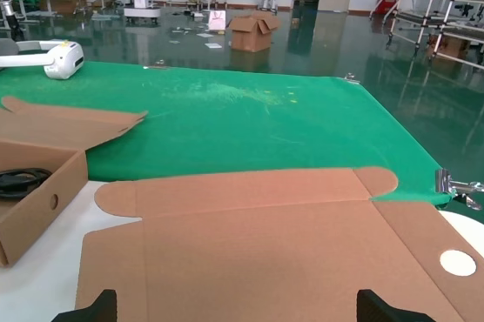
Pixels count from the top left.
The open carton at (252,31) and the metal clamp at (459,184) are 3.4 m apart.
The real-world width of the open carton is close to 0.5 m.
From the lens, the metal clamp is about 0.5 m away.
